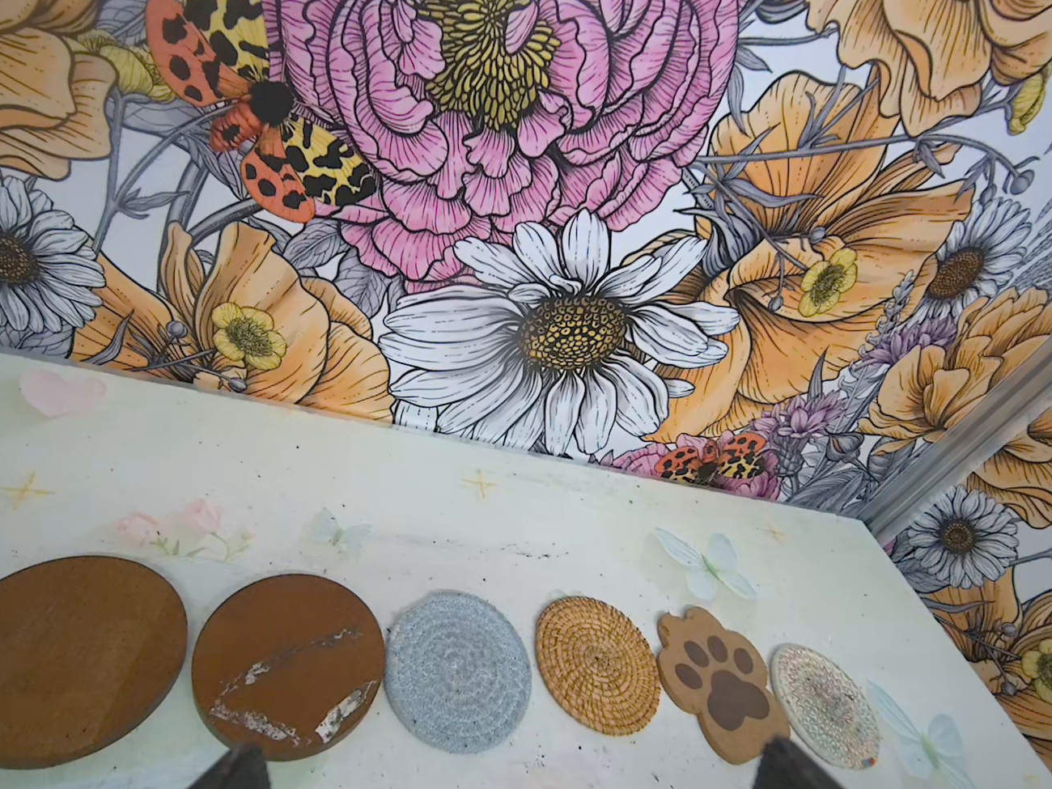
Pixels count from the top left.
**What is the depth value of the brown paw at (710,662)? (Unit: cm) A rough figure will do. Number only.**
47

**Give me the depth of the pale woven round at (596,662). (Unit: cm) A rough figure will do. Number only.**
42

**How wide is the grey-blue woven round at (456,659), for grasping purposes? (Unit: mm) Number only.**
102

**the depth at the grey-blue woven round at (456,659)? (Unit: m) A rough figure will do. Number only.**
0.38

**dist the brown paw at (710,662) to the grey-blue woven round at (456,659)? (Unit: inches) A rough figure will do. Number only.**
9

